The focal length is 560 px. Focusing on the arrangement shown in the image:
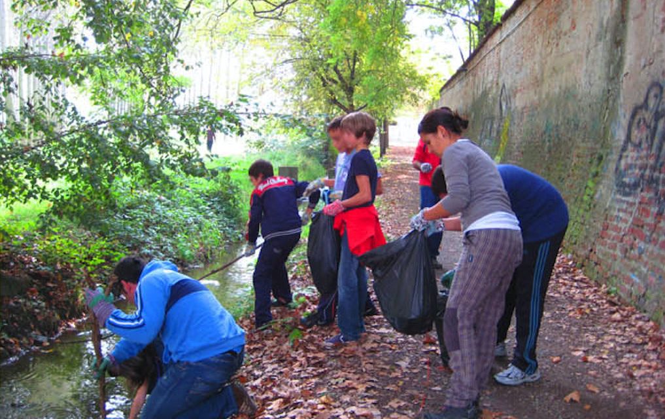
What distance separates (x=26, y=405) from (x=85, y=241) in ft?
12.2

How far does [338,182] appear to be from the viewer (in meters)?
4.96

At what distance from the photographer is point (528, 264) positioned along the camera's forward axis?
12.0 ft

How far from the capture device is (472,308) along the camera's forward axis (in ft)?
10.7

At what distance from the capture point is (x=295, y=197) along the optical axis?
18.8ft

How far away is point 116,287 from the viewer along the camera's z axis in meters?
7.85

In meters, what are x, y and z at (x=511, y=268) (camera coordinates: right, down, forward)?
(1.06, 0.35, 3.29)

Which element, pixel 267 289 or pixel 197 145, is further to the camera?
pixel 197 145

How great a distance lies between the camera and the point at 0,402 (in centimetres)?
561

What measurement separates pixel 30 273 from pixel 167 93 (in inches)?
120

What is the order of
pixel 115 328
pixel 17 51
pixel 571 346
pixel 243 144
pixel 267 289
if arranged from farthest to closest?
pixel 243 144
pixel 17 51
pixel 267 289
pixel 571 346
pixel 115 328

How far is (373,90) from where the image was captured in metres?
20.7

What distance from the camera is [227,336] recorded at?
331 cm

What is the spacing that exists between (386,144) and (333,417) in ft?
118

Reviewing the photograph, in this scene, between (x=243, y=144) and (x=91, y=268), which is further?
(x=243, y=144)

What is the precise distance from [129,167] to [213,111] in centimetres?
127

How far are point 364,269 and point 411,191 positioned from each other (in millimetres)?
13274

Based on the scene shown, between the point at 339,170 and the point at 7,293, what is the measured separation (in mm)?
4670

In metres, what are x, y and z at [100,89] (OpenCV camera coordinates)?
(-3.22, -1.67, 7.75)

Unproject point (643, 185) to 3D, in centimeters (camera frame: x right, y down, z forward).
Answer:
(305, -23, 546)

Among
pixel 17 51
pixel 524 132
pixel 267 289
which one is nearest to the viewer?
pixel 267 289

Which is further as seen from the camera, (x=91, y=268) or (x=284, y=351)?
(x=91, y=268)

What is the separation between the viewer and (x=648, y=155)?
17.9 feet
